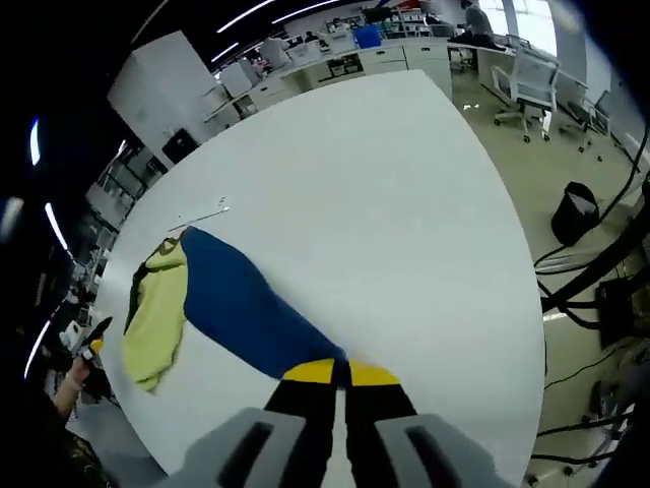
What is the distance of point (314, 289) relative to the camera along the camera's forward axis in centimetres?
21.9

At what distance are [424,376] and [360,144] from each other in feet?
1.114

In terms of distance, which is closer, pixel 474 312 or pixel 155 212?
pixel 474 312

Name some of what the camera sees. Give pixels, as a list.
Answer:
- chair (533,76)

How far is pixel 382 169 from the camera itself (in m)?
0.273

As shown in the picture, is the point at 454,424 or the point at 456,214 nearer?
the point at 454,424

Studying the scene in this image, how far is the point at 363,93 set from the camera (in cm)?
45.2

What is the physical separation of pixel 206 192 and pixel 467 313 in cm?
57.6

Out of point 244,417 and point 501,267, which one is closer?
point 244,417

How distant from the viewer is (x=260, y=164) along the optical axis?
0.405m

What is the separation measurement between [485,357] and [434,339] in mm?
51

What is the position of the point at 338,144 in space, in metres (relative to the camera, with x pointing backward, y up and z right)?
(-0.341, 0.204, 0.002)

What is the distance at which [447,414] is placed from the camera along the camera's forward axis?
121 mm

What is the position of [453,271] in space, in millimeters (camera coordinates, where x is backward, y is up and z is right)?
(-180, -11, 109)

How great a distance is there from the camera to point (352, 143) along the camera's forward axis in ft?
1.082

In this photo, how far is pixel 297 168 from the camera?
0.345 metres

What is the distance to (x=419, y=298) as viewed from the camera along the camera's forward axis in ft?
0.588

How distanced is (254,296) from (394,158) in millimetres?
265
